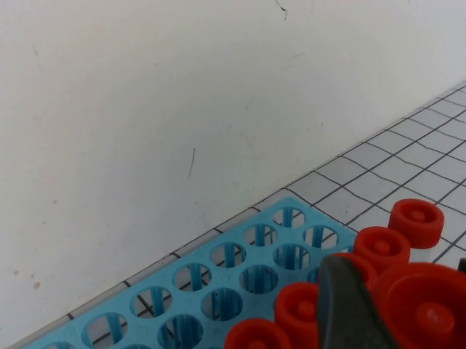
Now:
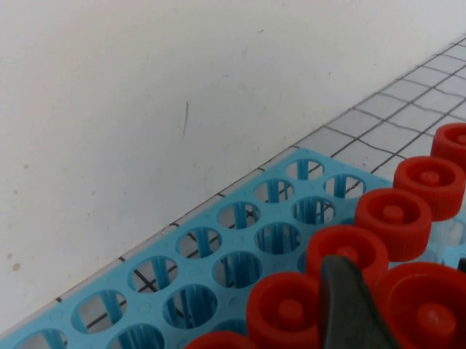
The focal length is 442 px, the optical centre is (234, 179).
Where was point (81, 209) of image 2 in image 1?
[95, 238]
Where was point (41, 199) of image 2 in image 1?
[63, 229]
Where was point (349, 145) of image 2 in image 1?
[334, 192]
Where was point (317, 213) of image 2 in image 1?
[296, 259]
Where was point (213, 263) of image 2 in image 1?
[202, 297]
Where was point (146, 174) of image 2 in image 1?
[152, 210]
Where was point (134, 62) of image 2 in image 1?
[150, 119]
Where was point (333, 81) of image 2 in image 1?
[324, 132]
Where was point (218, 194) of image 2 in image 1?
[215, 229]
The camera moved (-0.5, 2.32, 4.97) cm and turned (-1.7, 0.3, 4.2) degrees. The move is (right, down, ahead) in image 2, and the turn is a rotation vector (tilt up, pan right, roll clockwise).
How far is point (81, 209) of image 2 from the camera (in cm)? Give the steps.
Same point in image 1: (95, 238)
Lens distortion: small
Corrected for the turn = (95, 238) rotated by (1.7, -0.3, -4.2) degrees = (97, 235)
Disparity in y = 235 - 209 = 26 px
Pixels from centre = 235 - 179 = 56 px
Depth = (focal length * move down - pixels from centre * move ahead) / disparity = (442 * 2.32 - 56 * 4.97) / 26 = (1025.44 - 278.32) / 26 = 747.12 / 26 = 28.7 cm
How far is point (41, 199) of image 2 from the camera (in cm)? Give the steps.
Same point in image 1: (63, 229)
Lens distortion: small
Corrected for the turn = (63, 229) rotated by (1.7, -0.3, -4.2) degrees = (65, 228)
Disparity in y = 228 - 199 = 29 px
Pixels from centre = 228 - 179 = 49 px
Depth = (focal length * move down - pixels from centre * move ahead) / disparity = (442 * 2.32 - 49 * 4.97) / 29 = (1025.44 - 243.53) / 29 = 781.91 / 29 = 27.0 cm
